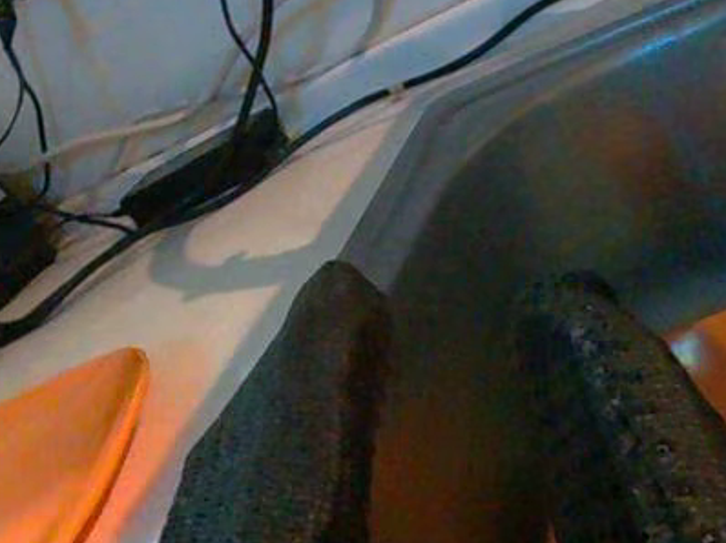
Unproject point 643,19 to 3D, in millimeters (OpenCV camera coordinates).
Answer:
(148, -134, 372)

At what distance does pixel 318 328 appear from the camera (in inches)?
3.26

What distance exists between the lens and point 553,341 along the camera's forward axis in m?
0.09

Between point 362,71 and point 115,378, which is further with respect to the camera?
point 362,71

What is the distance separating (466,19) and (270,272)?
0.23m

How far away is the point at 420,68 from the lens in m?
0.50

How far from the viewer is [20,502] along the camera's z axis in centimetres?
29.4

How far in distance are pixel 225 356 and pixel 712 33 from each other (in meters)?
0.28

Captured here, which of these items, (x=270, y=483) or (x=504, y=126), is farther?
(x=504, y=126)

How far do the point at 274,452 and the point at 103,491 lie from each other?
0.22 meters

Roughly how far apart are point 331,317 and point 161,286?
38.5cm

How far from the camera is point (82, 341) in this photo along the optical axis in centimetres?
45.3

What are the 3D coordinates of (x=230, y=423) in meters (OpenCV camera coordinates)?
(-0.013, 0.015, 0.071)

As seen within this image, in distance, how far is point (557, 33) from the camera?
43.0 centimetres

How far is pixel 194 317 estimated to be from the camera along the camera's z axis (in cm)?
38.2

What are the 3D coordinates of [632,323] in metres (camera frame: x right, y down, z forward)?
(0.030, 0.006, 0.080)

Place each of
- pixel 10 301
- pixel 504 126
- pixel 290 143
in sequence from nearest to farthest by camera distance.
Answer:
pixel 504 126 < pixel 290 143 < pixel 10 301

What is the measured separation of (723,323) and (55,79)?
1.781ft

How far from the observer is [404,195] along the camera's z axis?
36.5 cm

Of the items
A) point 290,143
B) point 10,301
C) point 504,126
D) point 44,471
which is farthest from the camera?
point 10,301

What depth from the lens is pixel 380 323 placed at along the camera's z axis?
0.09 meters

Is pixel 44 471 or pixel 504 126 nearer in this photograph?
pixel 44 471

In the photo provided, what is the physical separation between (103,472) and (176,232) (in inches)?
11.70
